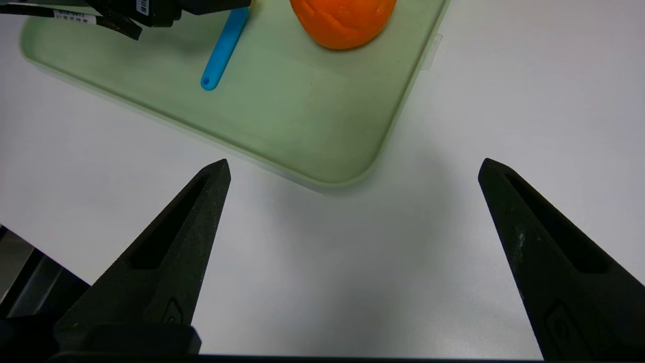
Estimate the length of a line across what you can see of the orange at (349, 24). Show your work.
Real size ≈ 5.7 cm
Edge pixels: (301, 24), (386, 24)
Size in the image = 386 - 301 = 85 px
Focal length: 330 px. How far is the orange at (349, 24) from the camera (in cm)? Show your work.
Depth = focal length × real size / size in the image = 330 × 5.7 / 85 = 22.1 cm
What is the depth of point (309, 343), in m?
0.212
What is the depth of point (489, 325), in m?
0.192
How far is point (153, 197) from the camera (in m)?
0.261
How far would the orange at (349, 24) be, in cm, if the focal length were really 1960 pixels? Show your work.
Depth = focal length × real size / size in the image = 1960 × 5.7 / 85 = 131.4 cm
